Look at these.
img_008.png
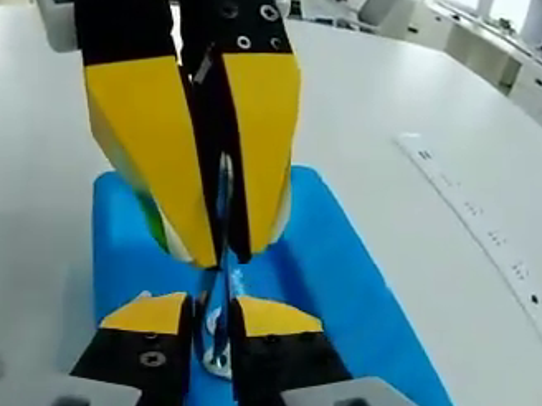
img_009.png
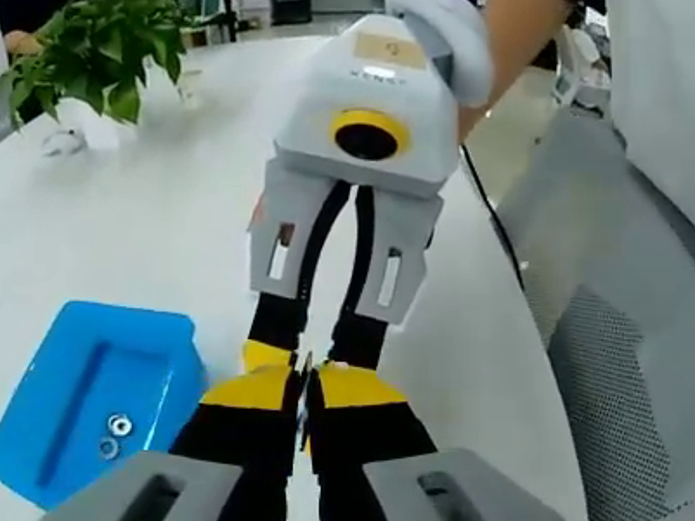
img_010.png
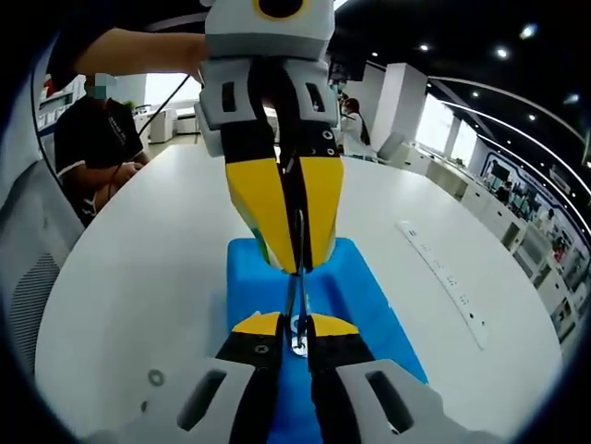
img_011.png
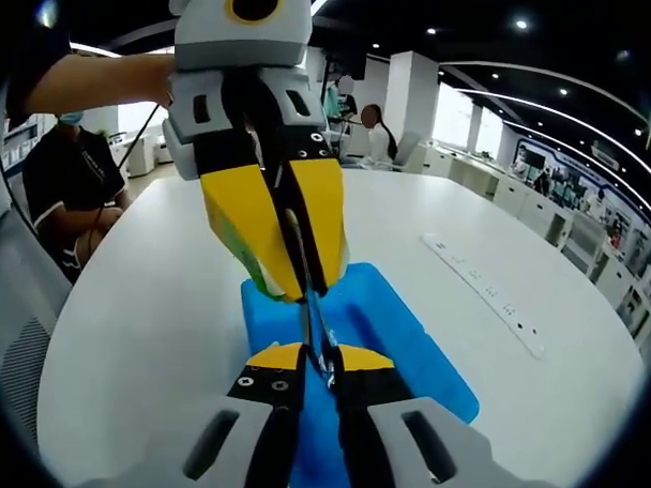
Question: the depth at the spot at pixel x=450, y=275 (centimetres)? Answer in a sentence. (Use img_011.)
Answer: Its depth is about 29.7 cm.

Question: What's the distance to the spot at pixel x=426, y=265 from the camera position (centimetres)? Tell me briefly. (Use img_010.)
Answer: Roughly 26.6 cm.

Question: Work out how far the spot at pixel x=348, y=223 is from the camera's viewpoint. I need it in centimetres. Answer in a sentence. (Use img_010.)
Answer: The spot at pixel x=348, y=223 sits about 32.4 cm away.

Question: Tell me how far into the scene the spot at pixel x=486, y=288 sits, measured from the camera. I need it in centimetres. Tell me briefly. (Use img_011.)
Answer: Roughly 27.7 cm.

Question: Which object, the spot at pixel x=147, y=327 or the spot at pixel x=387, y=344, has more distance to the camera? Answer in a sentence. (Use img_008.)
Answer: The more distant is the spot at pixel x=387, y=344.

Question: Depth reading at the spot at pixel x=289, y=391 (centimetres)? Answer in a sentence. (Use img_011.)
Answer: It's roughly 6.5 cm from the lens.

